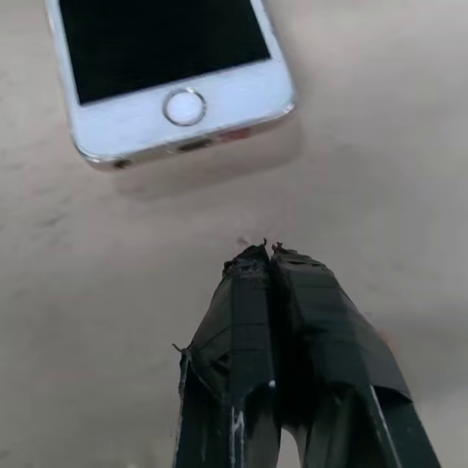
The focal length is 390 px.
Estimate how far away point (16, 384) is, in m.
0.099
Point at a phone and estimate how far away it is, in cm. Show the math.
Location: (166, 77)
Edges: (65, 88), (279, 46)
Size in the image = √((279 − 65)² + (88 − 46)²) = 218 px
Physical size ≈ 6.0 cm
Distance = focal length × physical size ÷ size in the image = 390 × 6.0 ÷ 218 = 10.7 cm
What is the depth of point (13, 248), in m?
0.107
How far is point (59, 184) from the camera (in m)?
0.110
